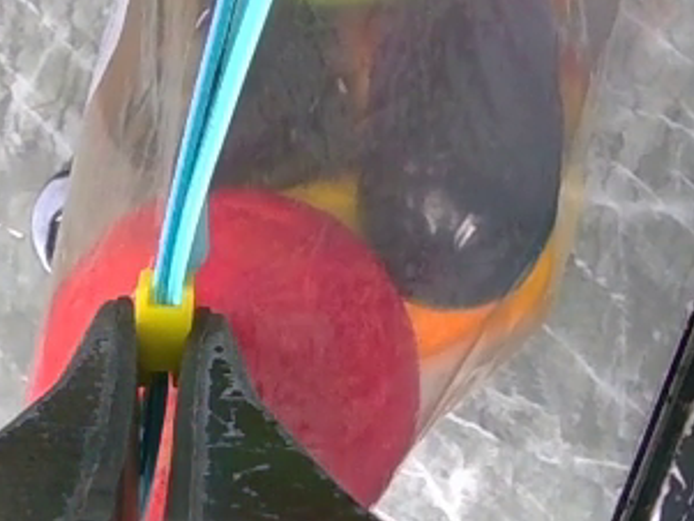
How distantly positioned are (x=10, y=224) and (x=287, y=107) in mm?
224

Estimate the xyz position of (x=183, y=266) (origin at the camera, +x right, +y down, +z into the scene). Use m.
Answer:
(-0.021, 0.001, 0.128)

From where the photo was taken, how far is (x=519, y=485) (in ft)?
1.153

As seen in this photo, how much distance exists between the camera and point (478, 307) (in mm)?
202

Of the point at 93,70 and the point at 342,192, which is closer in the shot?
the point at 342,192

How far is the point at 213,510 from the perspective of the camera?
7.7 centimetres

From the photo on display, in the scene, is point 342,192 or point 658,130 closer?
point 342,192

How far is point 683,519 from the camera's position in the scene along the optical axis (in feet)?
1.134

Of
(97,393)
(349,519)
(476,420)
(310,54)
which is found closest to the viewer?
(349,519)

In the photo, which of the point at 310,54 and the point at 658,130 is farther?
the point at 658,130

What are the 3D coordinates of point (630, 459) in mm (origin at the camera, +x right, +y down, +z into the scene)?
(93, 66, 351)

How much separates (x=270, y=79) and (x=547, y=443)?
21.0 centimetres

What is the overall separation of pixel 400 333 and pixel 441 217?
2.6 centimetres

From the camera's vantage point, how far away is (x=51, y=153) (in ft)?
1.240

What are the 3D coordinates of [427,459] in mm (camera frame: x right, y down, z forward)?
(27, 69, 354)

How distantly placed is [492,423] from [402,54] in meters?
0.193

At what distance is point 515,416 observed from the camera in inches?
13.96

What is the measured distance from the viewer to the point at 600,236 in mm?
361

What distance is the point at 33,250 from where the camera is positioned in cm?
37.3

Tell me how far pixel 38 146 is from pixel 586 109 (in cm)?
20.6

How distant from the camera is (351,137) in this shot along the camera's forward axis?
0.189 m

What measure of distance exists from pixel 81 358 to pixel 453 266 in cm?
9.9

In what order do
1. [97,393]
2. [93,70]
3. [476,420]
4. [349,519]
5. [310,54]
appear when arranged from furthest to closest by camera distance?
[93,70], [476,420], [310,54], [97,393], [349,519]
